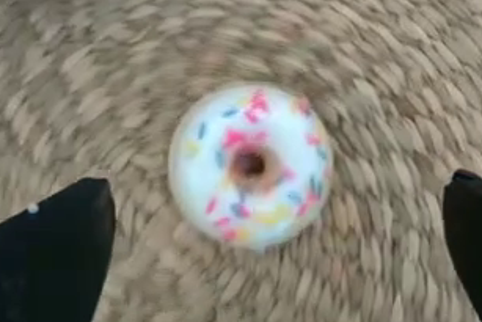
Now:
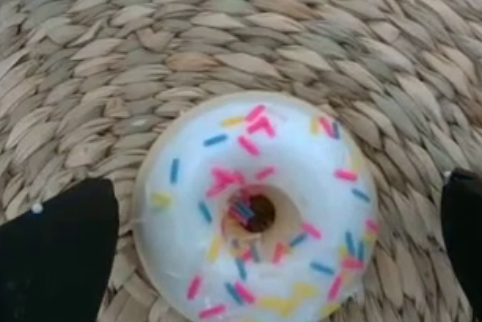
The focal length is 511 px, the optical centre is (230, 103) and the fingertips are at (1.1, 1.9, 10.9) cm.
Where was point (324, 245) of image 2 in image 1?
[296, 184]
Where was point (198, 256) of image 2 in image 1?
[213, 188]
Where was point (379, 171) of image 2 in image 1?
[336, 143]
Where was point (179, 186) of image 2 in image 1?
[205, 142]
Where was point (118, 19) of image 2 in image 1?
[160, 27]
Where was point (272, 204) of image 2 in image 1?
[263, 157]
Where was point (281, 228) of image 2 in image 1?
[268, 172]
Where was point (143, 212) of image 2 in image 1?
[178, 159]
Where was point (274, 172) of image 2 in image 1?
[266, 137]
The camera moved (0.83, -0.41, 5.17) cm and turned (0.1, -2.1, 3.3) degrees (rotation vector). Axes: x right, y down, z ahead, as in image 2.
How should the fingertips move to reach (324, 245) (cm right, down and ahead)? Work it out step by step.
In image 1: (296, 184)
Lens distortion: small
Without the rotation = (296, 184) rotated by (-0.1, 2.1, -3.3) degrees = (320, 181)
Disparity in y = 181 - 245 = -64 px
Pixels from centre = 181 - 103 = 78 px
Depth = (focal length × move down - pixels from centre × move ahead) / disparity = (511 × (-0.41) - 78 × 5.17) / (-64) = (-209.51 - 403.26) / (-64) = -612.77 / (-64) = 9.6 cm
Right of the camera = (x - centre x) × depth / focal length = (324 - 230) × 9.6 / 511 = 1.8 cm
Down from the camera = (y - centre y) × depth / focal length = (245 - 103) × 9.6 / 511 = 2.7 cm
From the fingertips = (right, down, depth) - fingertips = (1.8, 2.7, 9.6) - (1.1, 1.9, 10.9) = (0.7, 0.8, -1.3) cm
Between the fingers? yes
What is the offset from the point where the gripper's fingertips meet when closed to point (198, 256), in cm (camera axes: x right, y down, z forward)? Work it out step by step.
In image 1: (213, 188)
Lens distortion: small
Without the rotation = (213, 188) rotated by (-0.1, 2.1, -3.3) degrees = (237, 189)
Disparity in y = 189 - 256 = -67 px
Pixels from centre = 189 - 103 = 86 px
Depth = (focal length × move down - pixels from centre × move ahead) / disparity = (511 × (-0.41) - 86 × 5.17) / (-67) = (-209.51 - 444.62) / (-67) = -654.13 / (-67) = 9.8 cm
Right of the camera = (x - centre x) × depth / focal length = (198 - 230) × 9.8 / 511 = -0.6 cm
Down from the camera = (y - centre y) × depth / focal length = (256 - 103) × 9.8 / 511 = 2.9 cm
From the fingertips = (right, down, depth) - fingertips = (-0.6, 2.9, 9.8) - (1.1, 1.9, 10.9) = (-1.7, 1.0, -1.1) cm
Between the fingers? yes
